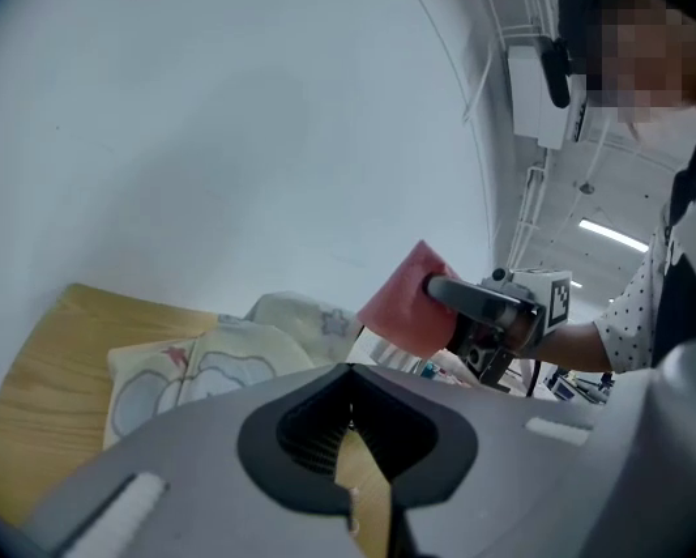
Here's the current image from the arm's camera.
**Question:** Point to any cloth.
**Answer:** (401, 299)

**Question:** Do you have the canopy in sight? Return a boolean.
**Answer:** false

